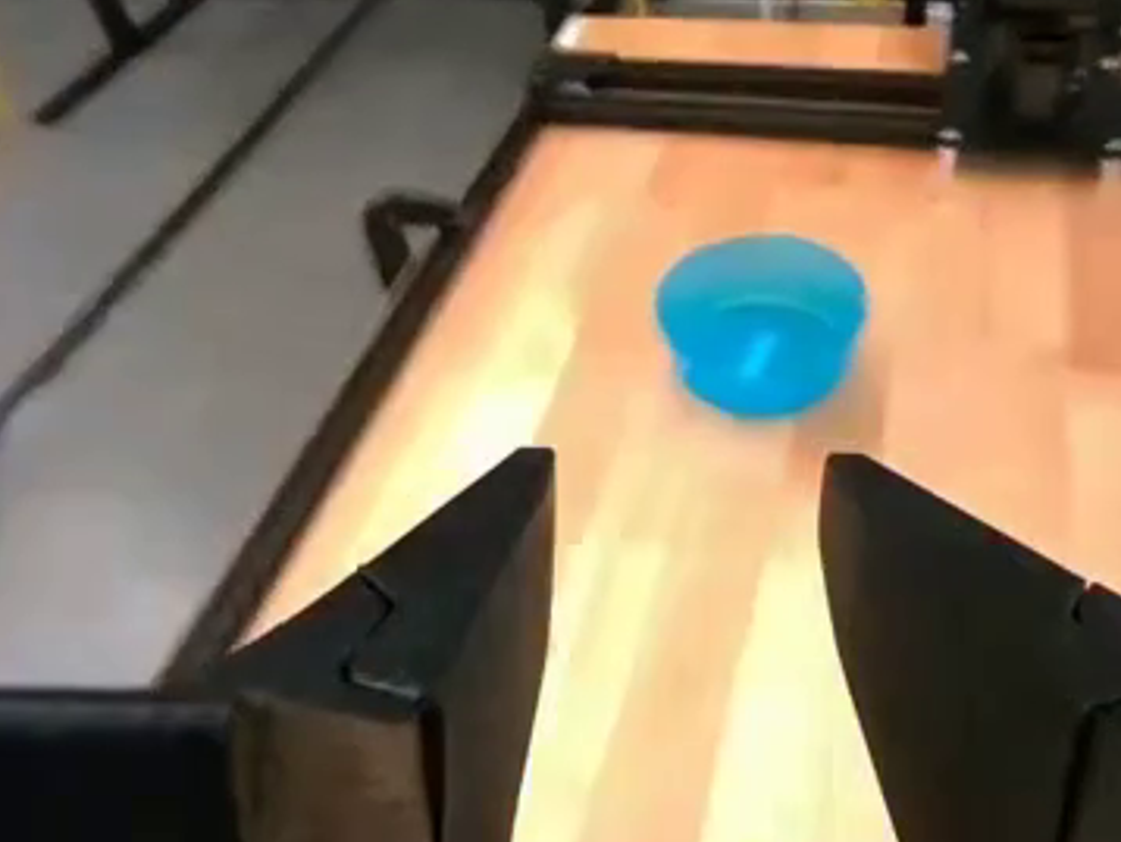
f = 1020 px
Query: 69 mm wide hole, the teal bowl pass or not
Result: No.
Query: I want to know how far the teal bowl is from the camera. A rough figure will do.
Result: 574 mm.
